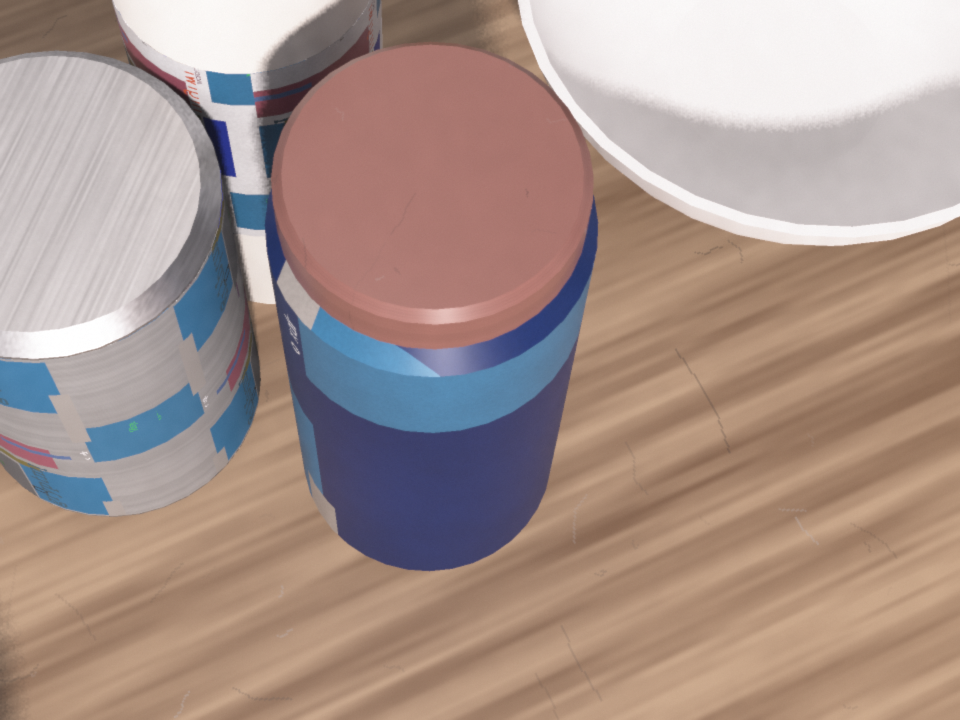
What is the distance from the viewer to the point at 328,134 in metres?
0.32

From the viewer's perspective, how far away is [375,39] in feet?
1.30

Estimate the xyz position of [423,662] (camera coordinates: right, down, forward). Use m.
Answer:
(-0.014, 0.076, 0.438)

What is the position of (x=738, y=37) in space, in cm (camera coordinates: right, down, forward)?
(7.6, -9.5, 51.1)

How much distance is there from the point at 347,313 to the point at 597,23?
212mm

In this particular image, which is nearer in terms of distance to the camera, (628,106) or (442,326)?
(442,326)

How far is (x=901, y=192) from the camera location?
18.91 inches

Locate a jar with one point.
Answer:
[430,295]

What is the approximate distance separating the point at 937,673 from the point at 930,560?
0.03m

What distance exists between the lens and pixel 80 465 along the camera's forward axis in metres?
0.41

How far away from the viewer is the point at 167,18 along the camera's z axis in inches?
14.05

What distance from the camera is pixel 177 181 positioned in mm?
365

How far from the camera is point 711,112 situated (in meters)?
0.50

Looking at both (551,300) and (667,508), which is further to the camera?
(667,508)

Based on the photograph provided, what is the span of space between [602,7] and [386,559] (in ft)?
0.58

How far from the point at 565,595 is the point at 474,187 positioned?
15.9 centimetres

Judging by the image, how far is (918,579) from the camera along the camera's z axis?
451 mm

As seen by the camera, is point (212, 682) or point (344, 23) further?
point (212, 682)
